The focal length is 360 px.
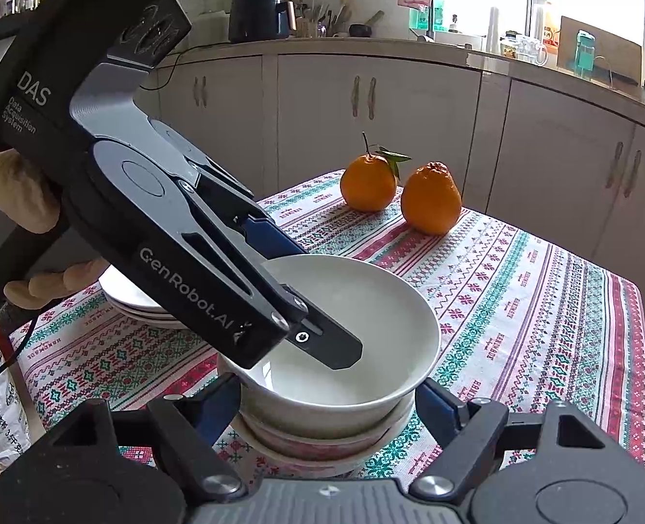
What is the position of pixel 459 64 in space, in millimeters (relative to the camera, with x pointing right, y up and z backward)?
(380, 567, -864)

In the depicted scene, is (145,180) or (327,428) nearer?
(145,180)

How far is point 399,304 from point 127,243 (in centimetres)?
13.7

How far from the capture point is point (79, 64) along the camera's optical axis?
8.1 cm

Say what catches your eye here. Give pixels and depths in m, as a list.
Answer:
- white bowl (356, 312): 0.195 m

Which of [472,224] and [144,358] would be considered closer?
[144,358]

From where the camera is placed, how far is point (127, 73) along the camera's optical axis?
0.380 ft

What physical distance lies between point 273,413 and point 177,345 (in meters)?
0.188

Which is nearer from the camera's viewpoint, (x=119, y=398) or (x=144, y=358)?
(x=119, y=398)

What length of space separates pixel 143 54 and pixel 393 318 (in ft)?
0.563

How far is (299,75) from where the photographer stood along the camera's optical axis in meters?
1.192

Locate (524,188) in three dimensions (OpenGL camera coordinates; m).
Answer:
(0.589, 0.228, -0.934)

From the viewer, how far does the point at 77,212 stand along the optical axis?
0.271ft

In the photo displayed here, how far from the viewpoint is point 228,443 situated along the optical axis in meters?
0.208

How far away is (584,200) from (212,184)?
1047 mm

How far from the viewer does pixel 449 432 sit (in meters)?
0.100

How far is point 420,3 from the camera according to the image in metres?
1.107

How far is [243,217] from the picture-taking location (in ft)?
0.661
